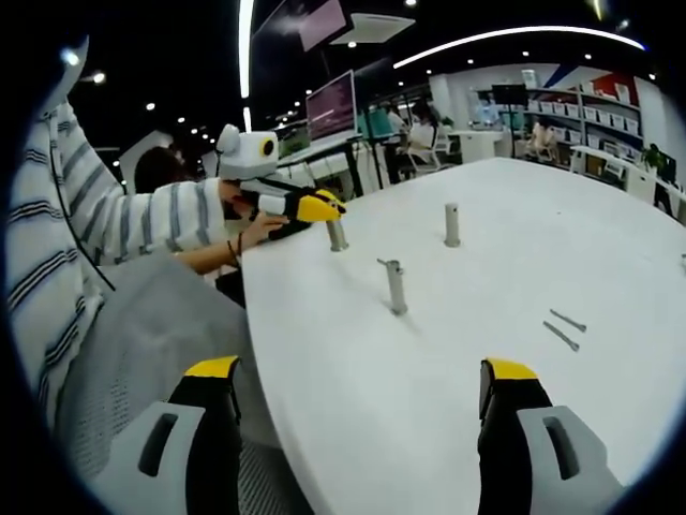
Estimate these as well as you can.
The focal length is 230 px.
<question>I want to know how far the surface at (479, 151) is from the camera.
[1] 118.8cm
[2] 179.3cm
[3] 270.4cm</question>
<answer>[3]</answer>
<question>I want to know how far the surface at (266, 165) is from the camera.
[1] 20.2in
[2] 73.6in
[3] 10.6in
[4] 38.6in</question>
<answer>[3]</answer>
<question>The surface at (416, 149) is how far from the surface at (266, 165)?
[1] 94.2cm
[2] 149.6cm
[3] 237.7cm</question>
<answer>[3]</answer>
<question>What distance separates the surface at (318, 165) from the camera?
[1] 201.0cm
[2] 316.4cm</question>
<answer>[1]</answer>
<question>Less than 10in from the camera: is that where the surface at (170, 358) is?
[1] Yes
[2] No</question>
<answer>[1]</answer>
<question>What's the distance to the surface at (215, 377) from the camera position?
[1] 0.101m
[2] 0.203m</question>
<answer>[1]</answer>
